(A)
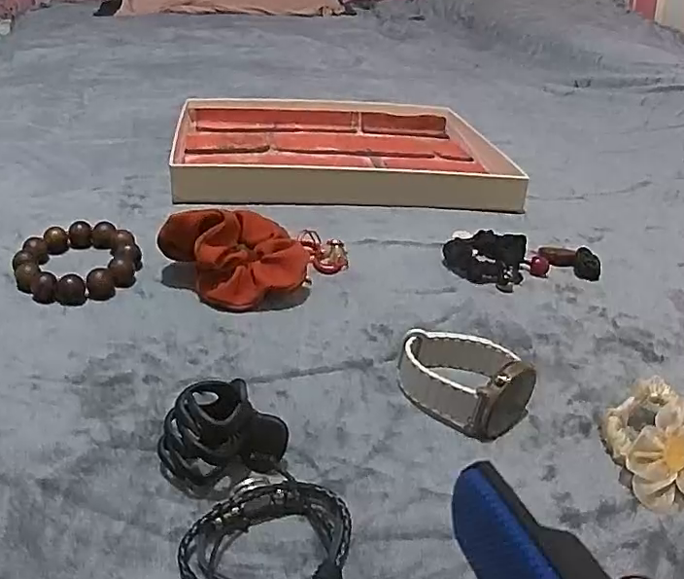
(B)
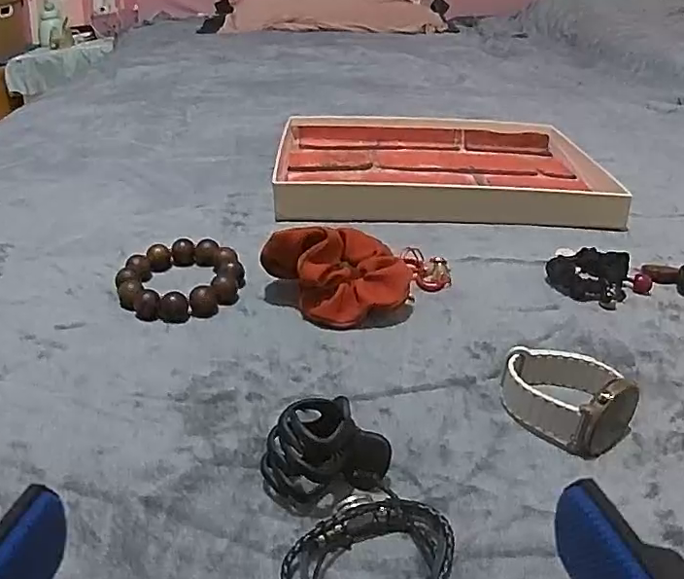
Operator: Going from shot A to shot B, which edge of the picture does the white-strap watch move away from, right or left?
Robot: Left
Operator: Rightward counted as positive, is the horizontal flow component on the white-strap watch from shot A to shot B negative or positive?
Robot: Positive
